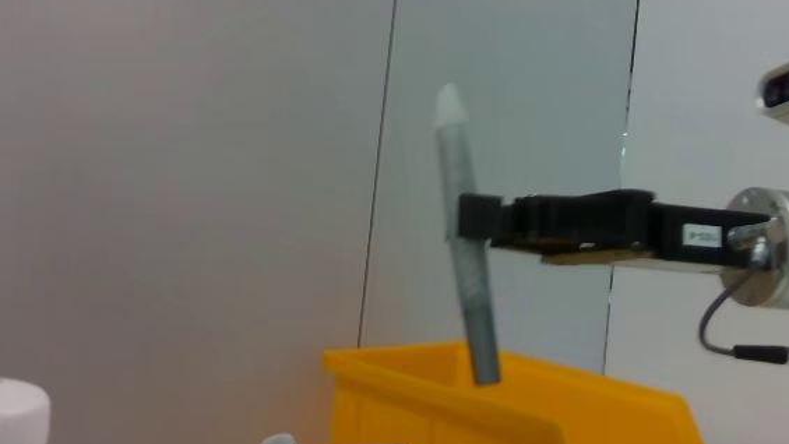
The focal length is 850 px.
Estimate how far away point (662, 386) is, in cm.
89.9
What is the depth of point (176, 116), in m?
0.49
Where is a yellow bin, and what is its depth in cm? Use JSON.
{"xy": [556, 432], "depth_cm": 42.5}
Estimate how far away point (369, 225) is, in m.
0.62
